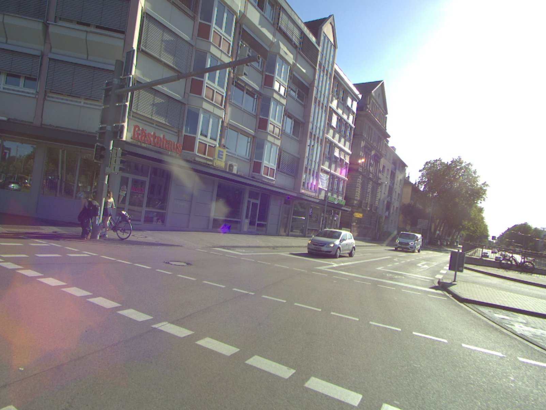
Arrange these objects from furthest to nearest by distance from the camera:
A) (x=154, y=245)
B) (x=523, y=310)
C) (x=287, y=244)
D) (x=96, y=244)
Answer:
(x=287, y=244), (x=154, y=245), (x=96, y=244), (x=523, y=310)

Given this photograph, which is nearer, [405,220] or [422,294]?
[422,294]

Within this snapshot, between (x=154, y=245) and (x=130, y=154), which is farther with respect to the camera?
(x=130, y=154)

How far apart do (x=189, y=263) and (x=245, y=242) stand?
964cm

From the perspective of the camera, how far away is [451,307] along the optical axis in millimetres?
8560

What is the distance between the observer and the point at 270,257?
1417 centimetres

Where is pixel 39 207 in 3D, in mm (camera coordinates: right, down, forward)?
(-10377, 109, 14481)

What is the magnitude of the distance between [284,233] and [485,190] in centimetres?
6255

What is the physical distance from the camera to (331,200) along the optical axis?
33.5 m

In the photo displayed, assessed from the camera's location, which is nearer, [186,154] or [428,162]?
[186,154]

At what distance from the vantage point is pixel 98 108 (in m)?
14.5

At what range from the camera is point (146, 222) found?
1765 cm

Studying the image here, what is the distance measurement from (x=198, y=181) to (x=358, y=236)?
30764 millimetres

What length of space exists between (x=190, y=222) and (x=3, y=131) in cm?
946

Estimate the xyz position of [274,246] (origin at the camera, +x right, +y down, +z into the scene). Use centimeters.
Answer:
(8, 232, 1976)

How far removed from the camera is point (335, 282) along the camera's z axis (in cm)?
1003

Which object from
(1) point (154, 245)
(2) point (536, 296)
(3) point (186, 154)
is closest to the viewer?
(1) point (154, 245)

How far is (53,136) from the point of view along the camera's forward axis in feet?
44.4

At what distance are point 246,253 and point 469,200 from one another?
247 ft

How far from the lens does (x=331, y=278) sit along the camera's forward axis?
1050cm

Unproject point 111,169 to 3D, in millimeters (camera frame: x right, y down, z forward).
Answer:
(-5842, -1237, 11924)

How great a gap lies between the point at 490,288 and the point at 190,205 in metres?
14.9

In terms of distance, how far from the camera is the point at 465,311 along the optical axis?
8202 millimetres
